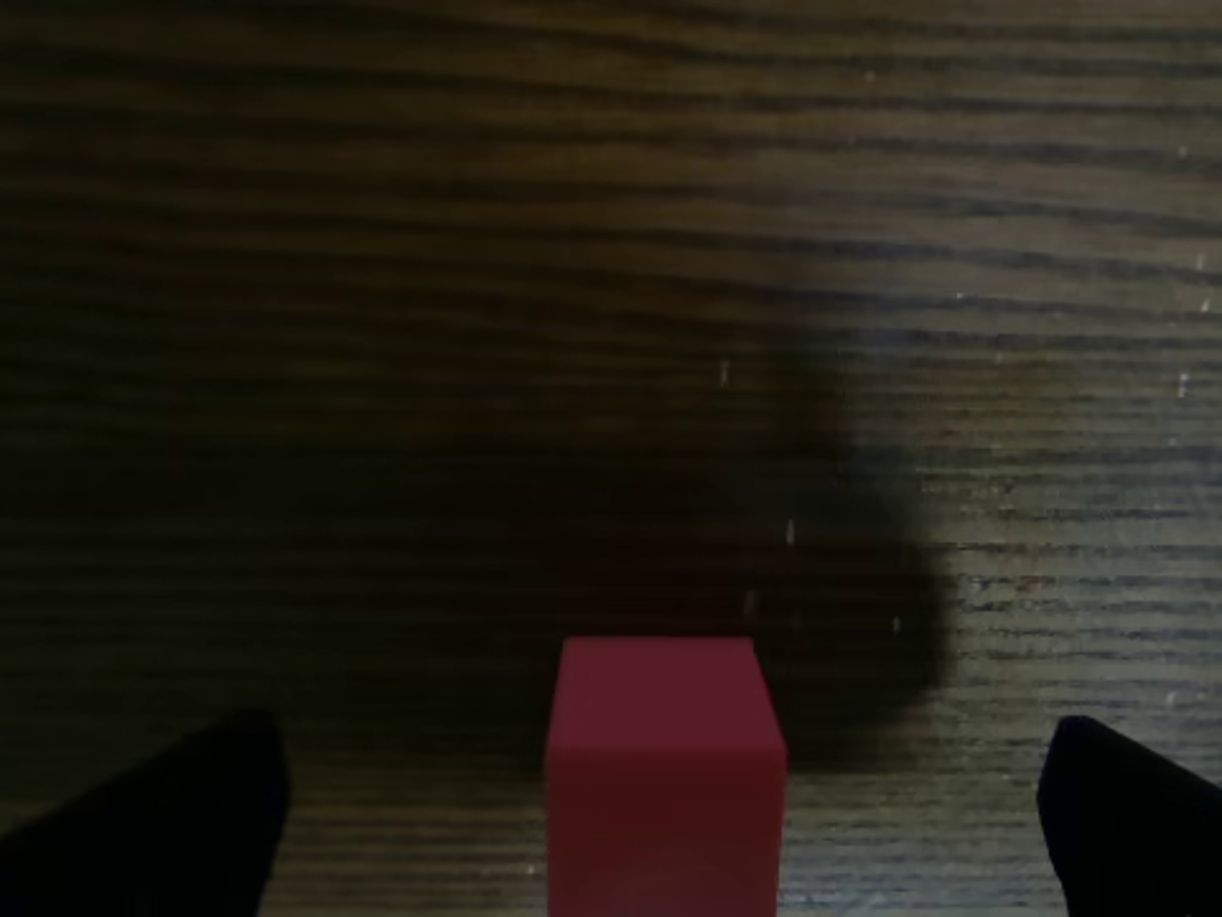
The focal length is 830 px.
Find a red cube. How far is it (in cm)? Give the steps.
Pixel: (663, 734)
Edge pixels: (548, 778), (785, 778)
Size in pixels = 785 - 548 = 237 px
Physical size ~ 2.4 cm
Depth = focal length * physical size / size in pixels = 830 * 2.4 / 237 = 8.4 cm
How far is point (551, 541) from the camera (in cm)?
11.0
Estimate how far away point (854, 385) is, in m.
0.11
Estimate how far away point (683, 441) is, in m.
0.11
